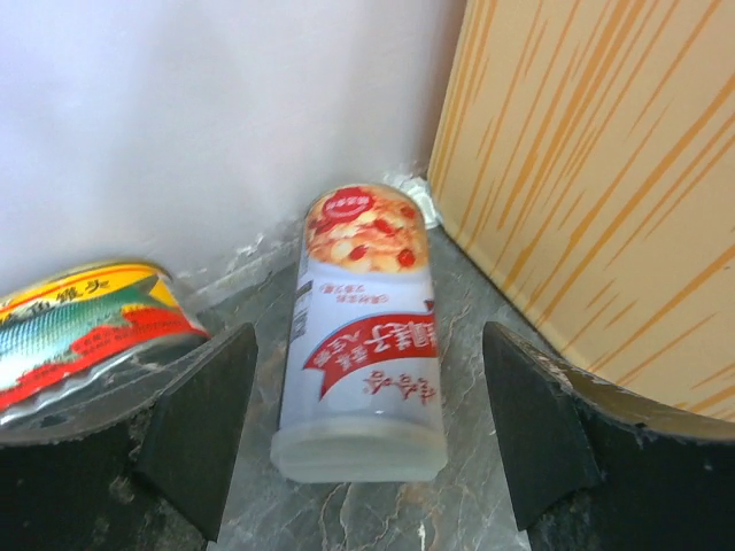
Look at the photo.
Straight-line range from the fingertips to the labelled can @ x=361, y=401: 0.9 in.
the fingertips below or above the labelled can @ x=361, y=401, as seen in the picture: Above.
